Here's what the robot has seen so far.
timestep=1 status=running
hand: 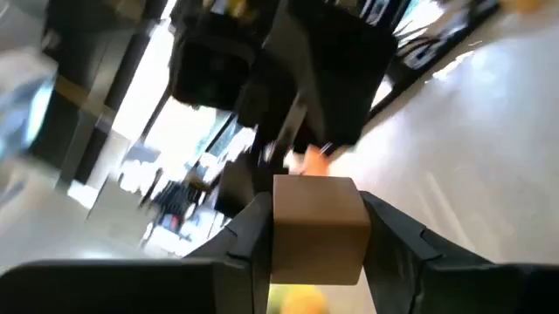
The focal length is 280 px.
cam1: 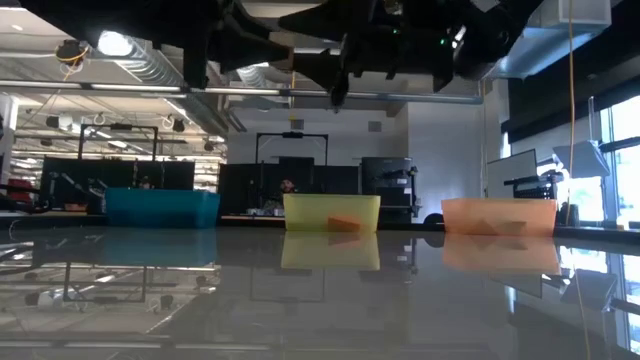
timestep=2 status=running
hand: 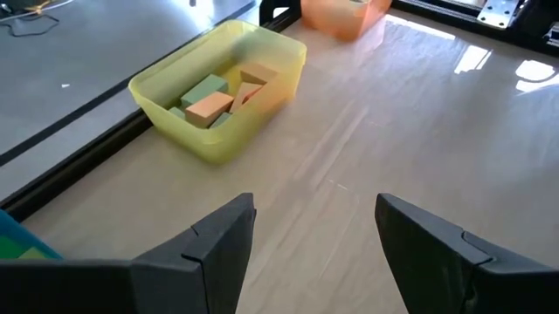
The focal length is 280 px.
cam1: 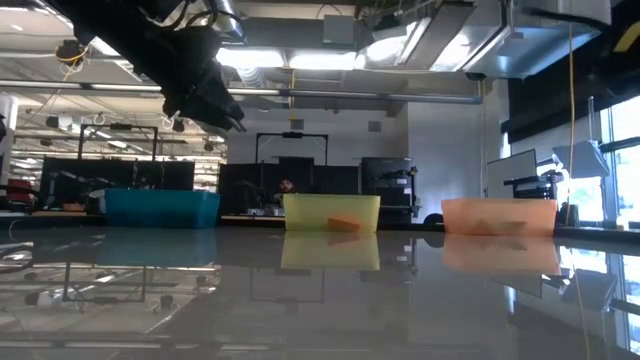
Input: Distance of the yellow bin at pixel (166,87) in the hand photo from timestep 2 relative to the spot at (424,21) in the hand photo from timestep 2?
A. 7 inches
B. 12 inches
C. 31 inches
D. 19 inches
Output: D
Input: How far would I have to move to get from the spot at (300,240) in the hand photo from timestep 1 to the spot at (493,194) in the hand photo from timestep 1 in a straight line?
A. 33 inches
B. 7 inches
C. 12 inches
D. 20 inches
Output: C
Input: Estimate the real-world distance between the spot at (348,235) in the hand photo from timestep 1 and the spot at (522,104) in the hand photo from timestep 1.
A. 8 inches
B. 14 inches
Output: B
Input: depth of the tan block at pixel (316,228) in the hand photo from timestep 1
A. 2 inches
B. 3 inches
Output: B
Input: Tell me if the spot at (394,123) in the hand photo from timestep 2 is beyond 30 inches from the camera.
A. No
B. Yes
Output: A
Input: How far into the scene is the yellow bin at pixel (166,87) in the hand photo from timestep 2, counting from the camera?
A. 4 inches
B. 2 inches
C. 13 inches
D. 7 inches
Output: C
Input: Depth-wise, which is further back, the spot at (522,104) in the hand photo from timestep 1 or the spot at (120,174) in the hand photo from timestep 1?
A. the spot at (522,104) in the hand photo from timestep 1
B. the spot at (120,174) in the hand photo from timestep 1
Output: B
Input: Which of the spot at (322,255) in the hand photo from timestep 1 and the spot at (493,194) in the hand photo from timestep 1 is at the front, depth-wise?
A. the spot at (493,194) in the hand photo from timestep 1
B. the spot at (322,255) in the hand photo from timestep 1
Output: B
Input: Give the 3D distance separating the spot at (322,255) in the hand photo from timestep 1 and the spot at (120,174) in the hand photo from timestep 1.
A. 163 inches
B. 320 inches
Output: A
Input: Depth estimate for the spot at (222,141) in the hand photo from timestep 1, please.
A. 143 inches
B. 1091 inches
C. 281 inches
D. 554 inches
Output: A
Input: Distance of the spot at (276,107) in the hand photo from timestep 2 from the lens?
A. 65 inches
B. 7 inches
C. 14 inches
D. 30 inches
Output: C
